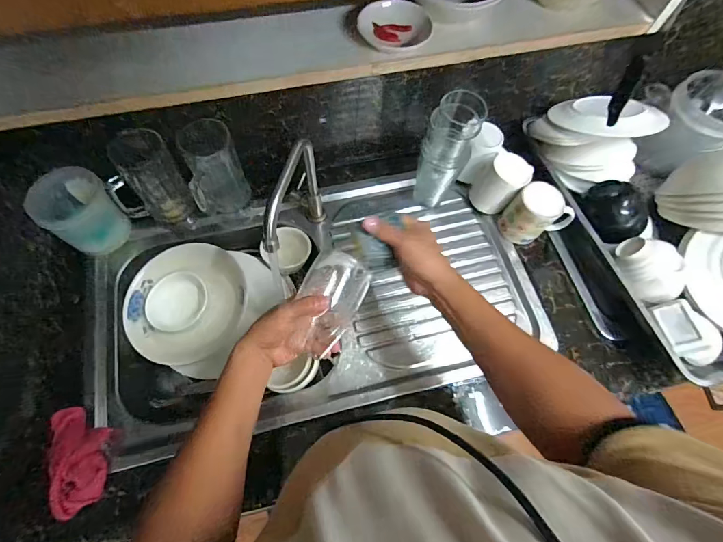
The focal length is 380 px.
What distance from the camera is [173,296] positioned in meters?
0.684

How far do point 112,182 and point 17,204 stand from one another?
0.487 feet

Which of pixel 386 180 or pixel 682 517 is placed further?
pixel 386 180

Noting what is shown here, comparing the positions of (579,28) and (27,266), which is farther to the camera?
(27,266)

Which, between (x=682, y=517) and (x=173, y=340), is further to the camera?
(x=173, y=340)

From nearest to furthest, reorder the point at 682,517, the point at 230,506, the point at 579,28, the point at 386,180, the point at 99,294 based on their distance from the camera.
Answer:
the point at 682,517
the point at 230,506
the point at 579,28
the point at 99,294
the point at 386,180

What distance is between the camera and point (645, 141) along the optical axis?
84.6 cm

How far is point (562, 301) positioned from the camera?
0.727 meters

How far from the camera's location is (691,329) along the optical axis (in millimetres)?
622

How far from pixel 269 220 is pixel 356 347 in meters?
0.291

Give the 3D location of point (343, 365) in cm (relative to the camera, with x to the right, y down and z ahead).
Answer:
(-3.3, 16.5, 66.6)

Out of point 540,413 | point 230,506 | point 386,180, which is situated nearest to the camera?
point 230,506

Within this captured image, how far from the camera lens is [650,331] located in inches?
25.47

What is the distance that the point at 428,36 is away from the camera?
0.434 metres

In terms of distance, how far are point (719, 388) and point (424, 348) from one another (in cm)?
154.8

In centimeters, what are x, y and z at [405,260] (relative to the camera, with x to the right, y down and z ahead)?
(5.9, -1.5, 51.4)

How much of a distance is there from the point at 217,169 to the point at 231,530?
1.708 ft

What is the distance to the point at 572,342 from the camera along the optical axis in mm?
704

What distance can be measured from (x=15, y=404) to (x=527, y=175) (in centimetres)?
88.0

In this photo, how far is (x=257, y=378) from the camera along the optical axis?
485 mm

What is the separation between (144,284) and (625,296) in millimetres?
858

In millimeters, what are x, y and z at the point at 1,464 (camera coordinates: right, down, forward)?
(-442, 237, 453)

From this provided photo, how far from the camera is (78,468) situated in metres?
0.520
